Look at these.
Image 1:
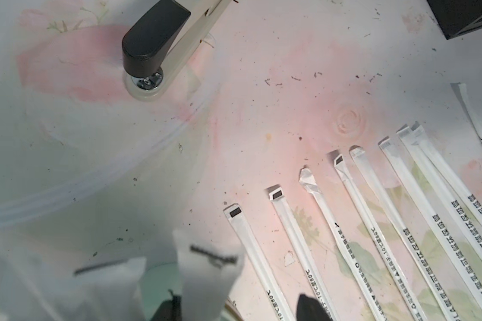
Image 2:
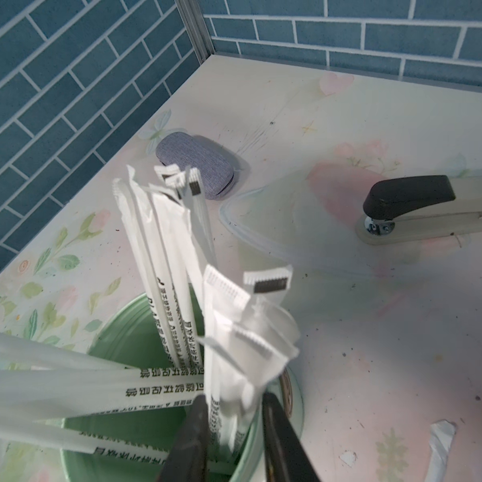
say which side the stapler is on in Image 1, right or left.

left

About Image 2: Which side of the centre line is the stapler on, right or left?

right

